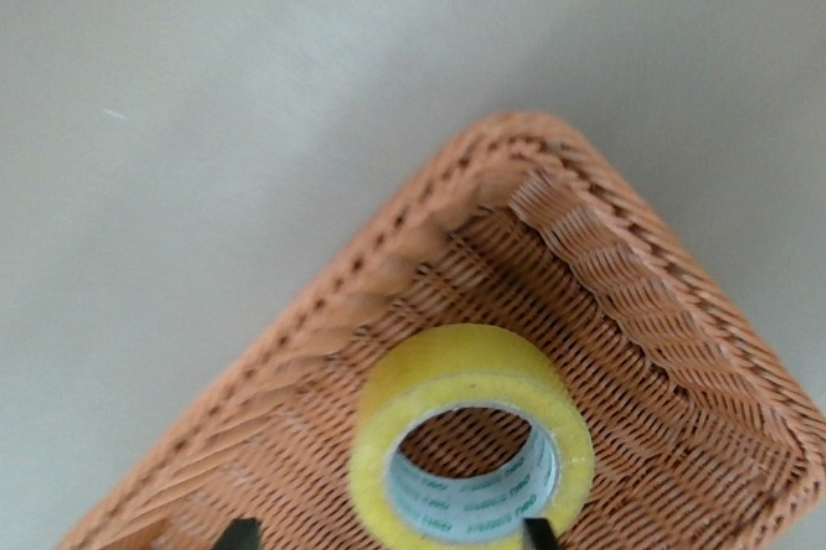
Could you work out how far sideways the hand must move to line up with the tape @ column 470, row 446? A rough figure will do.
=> Right: 3 cm.
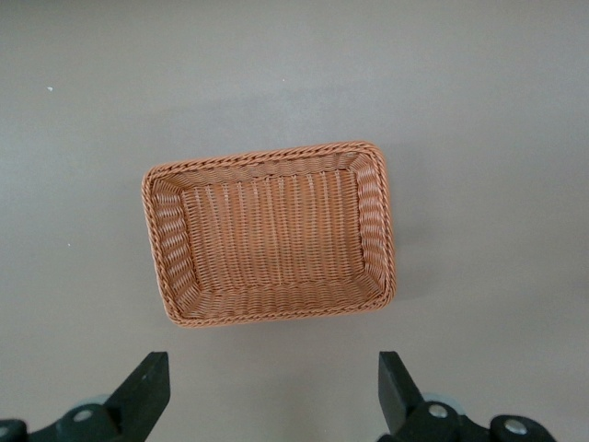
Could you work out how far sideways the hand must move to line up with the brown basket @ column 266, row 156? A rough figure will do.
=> Left: 3 cm.
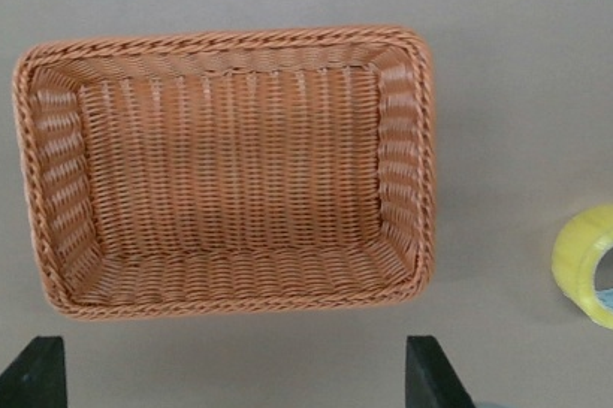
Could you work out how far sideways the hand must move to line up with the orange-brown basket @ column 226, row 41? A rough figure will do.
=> Left: 3 cm.
